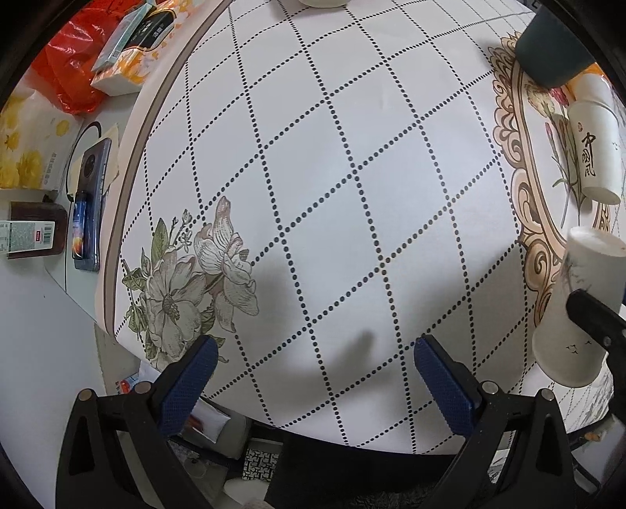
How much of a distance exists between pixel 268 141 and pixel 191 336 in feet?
0.539

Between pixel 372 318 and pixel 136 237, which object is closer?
pixel 372 318

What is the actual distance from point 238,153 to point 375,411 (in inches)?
8.73

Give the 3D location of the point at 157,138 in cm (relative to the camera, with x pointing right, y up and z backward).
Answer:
(-14.7, 11.9, -16.6)

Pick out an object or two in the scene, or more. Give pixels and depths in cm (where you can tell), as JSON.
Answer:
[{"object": "printed flower", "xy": [192, 282], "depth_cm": 17.1}, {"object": "tabletop", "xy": [352, 176], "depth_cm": 14.8}, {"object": "held cup", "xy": [565, 346]}]

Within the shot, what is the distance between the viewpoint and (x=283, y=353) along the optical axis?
0.165 meters

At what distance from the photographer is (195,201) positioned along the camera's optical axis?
6.50 inches

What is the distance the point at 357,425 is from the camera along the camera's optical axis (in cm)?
16.2

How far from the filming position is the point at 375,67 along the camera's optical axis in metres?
0.136

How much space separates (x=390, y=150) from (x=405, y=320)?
115 millimetres

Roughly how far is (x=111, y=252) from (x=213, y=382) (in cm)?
16.8

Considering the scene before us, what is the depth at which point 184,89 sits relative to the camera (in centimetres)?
15.9

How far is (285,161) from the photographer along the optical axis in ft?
0.501

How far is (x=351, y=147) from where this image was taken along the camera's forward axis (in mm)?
146

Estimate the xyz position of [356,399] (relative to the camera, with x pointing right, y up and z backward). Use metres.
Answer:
(0.032, -0.101, -0.160)

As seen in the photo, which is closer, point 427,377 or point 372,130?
point 427,377

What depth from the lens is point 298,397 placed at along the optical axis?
0.545 feet

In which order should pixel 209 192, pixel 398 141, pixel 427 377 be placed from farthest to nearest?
1. pixel 209 192
2. pixel 398 141
3. pixel 427 377
